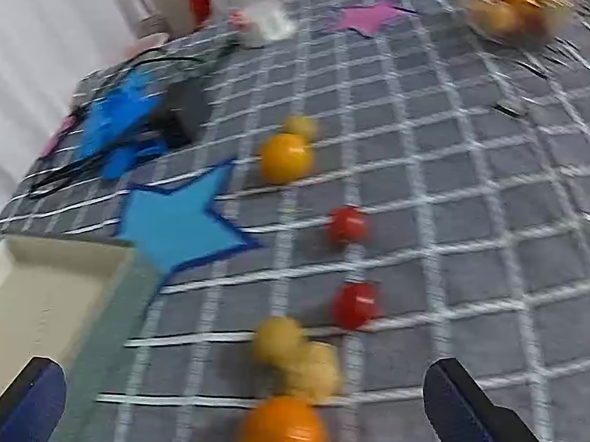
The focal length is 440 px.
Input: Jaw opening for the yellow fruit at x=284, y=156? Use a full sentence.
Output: The breadth of the yellow fruit at x=284, y=156 is about 1.4 inches.
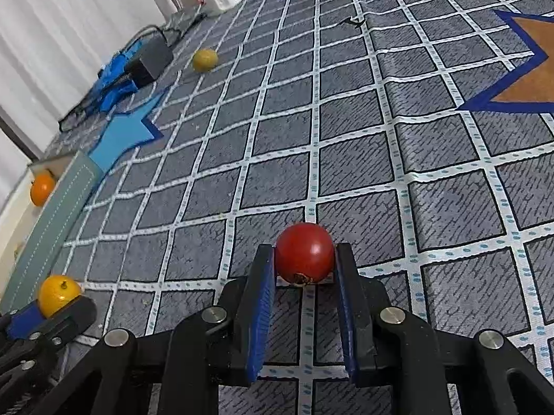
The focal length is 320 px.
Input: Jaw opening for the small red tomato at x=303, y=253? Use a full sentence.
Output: The breadth of the small red tomato at x=303, y=253 is about 0.8 inches.
